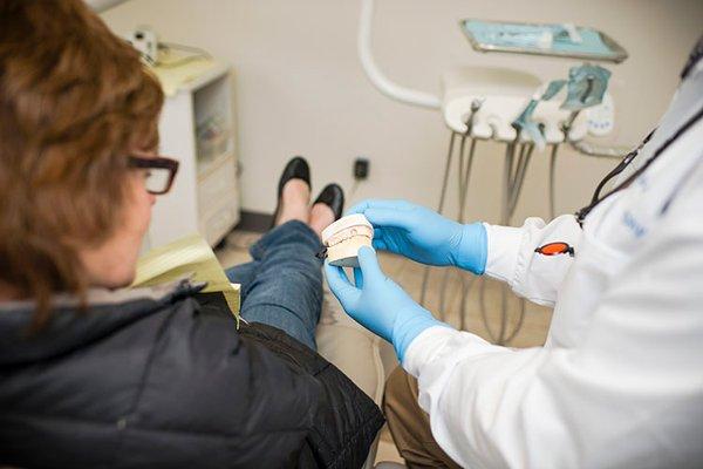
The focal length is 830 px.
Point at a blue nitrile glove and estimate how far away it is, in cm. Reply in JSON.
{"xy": [425, 235], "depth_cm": 122.8}
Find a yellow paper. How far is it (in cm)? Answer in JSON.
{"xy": [186, 265], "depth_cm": 105.2}
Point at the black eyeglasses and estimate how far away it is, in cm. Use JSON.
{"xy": [156, 172], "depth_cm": 87.2}
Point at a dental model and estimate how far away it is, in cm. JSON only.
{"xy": [347, 239], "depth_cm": 111.5}
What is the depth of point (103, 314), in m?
0.806
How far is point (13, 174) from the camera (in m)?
0.738
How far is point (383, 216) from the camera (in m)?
1.216
